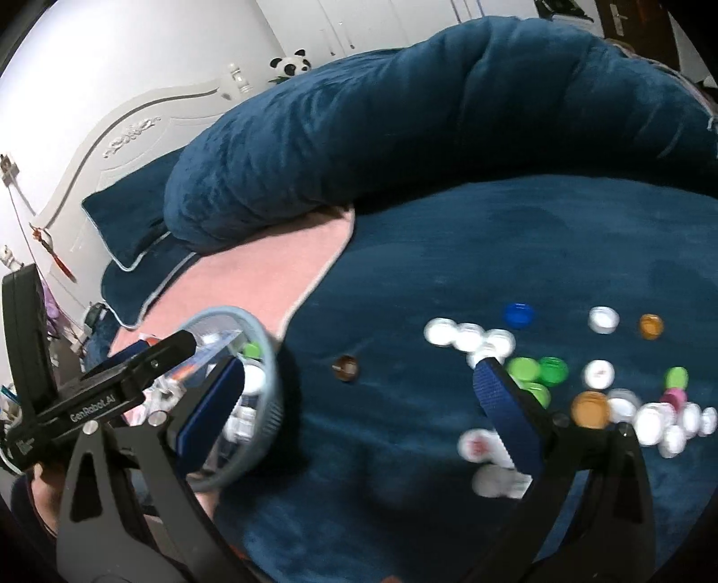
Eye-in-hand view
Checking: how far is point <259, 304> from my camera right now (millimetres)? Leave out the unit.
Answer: 463
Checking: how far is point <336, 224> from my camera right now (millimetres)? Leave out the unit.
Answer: 557
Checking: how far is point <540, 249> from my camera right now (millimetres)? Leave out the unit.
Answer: 320
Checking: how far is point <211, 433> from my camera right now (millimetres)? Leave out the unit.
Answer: 75
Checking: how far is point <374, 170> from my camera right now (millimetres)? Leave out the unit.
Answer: 463
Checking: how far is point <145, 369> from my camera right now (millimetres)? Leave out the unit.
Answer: 113
